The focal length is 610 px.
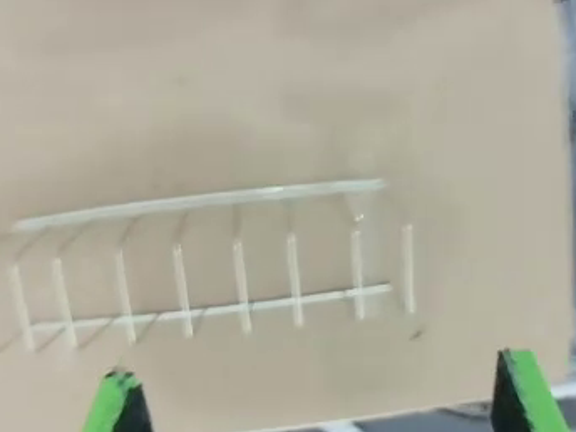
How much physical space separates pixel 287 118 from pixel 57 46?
0.619 ft

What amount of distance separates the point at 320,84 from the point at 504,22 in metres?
0.16

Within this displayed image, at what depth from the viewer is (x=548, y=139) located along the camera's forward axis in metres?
0.47

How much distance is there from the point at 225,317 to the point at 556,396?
1.33 m

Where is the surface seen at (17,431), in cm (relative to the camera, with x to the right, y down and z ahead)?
(-25.4, 19.5, 50.1)

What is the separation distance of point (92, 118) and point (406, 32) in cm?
24.8

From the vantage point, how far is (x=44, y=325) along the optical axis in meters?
0.48

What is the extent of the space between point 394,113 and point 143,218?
0.21m

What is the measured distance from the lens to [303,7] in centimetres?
44.0

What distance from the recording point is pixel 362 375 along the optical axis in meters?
0.50

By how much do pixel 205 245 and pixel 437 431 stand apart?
1270 millimetres

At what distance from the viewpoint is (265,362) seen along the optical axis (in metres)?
0.49

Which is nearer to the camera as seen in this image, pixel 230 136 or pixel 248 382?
pixel 230 136

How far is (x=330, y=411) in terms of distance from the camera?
19.78 inches

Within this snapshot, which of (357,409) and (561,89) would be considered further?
(357,409)

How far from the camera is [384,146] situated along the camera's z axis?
1.518ft

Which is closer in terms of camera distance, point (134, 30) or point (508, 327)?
point (134, 30)

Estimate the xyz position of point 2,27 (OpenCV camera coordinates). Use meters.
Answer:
(-0.229, -0.150, 0.433)

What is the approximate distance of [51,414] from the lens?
19.60 inches

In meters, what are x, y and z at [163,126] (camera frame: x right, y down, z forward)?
(-0.095, -0.068, 0.454)

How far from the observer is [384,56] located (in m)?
0.45
